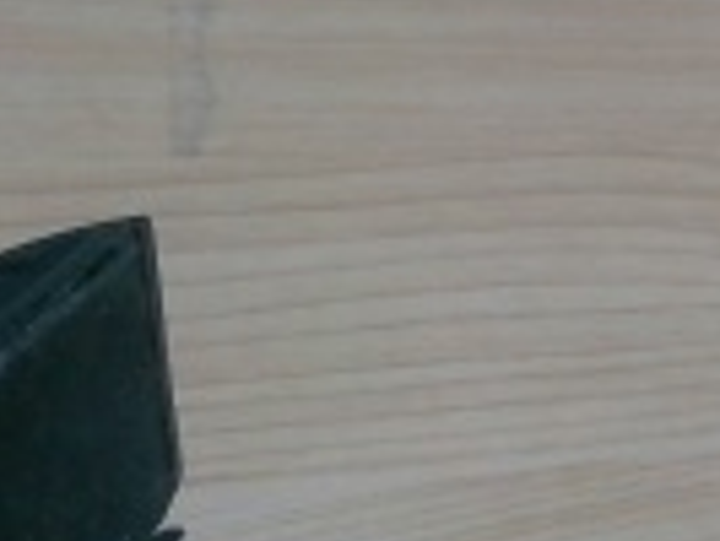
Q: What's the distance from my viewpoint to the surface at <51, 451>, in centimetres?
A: 7.8 cm
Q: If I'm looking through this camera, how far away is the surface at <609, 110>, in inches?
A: 10.2 in
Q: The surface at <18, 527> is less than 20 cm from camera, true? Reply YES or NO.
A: YES
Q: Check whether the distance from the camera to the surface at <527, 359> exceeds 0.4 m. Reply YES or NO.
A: NO
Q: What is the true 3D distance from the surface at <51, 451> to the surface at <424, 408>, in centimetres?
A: 11.4 cm
